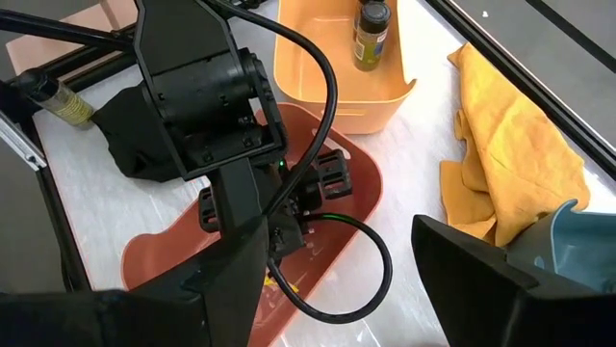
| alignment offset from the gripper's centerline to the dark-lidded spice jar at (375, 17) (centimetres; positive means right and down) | 7.8, -10.9 |
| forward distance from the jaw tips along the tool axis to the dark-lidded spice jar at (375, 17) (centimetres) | 40.3 |
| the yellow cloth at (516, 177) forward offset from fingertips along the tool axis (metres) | 0.295 |
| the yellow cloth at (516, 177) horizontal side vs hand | right |
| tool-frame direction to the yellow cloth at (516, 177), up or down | down |
